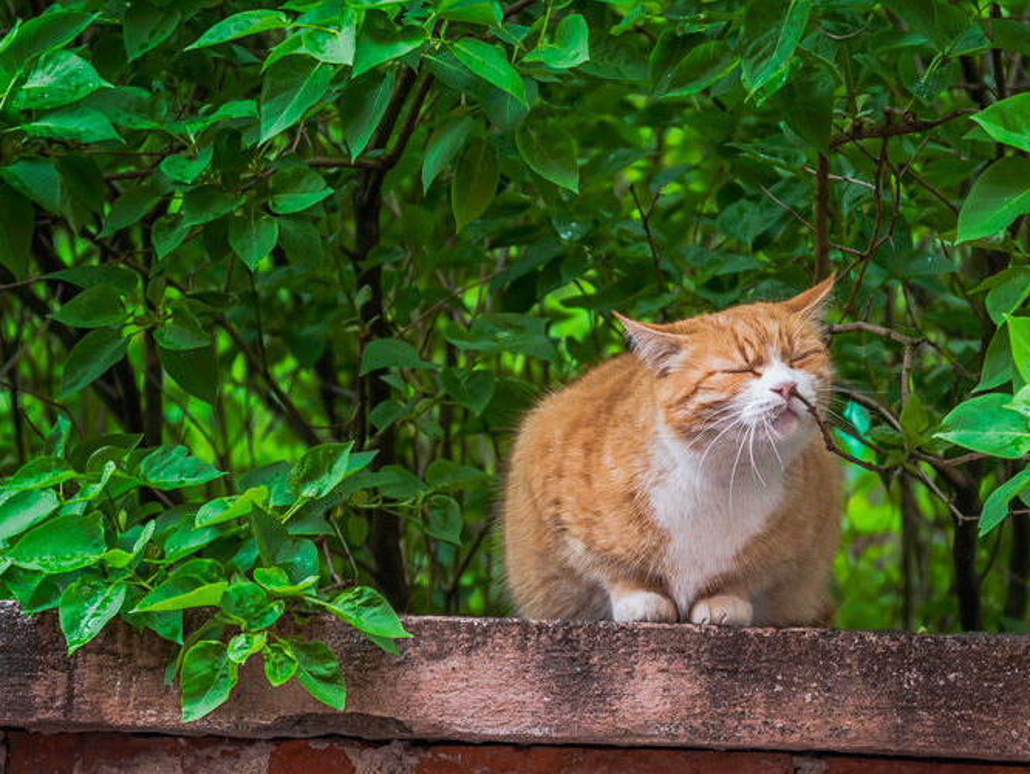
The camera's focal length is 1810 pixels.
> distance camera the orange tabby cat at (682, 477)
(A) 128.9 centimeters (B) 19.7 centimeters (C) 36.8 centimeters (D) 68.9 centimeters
(A) 128.9 centimeters
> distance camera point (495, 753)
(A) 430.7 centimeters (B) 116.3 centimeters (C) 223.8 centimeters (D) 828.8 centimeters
(B) 116.3 centimeters
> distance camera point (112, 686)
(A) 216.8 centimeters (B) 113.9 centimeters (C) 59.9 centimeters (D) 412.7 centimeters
(B) 113.9 centimeters
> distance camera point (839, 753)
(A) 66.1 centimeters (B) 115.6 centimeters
(B) 115.6 centimeters
